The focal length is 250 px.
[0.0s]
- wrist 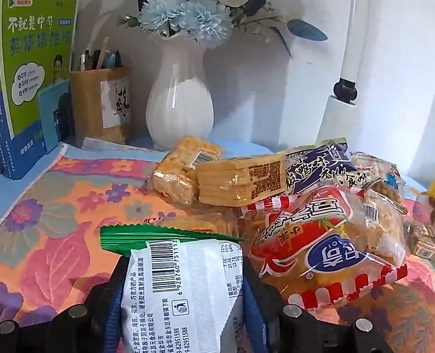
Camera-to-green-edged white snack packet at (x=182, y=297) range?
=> Maybe 0.09 m.
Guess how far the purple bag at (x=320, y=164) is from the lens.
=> 0.23 m or so.
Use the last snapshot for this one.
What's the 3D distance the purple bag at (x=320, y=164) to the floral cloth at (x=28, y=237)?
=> That's roughly 0.28 m.
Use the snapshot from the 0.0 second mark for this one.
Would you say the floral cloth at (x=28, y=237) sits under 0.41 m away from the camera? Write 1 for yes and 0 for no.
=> 1
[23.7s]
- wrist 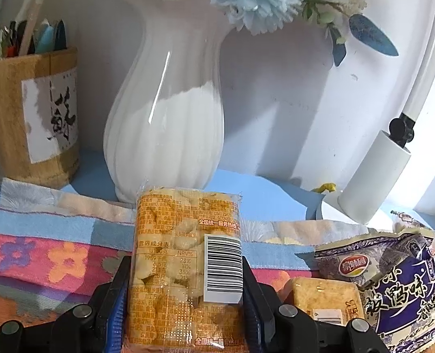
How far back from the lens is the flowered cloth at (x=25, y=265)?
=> About 0.11 m.
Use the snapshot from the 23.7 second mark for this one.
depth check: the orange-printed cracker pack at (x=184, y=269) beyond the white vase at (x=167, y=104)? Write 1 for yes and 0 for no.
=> 0
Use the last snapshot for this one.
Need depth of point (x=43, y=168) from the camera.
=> I'd say 0.17 m.
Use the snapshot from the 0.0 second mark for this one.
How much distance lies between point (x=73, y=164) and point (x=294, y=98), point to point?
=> They're about 0.35 m apart.
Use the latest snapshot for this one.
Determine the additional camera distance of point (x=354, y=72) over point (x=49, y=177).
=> Depth difference is 0.06 m.
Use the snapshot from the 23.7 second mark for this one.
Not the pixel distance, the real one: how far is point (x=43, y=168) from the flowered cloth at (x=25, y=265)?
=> It's about 0.09 m.
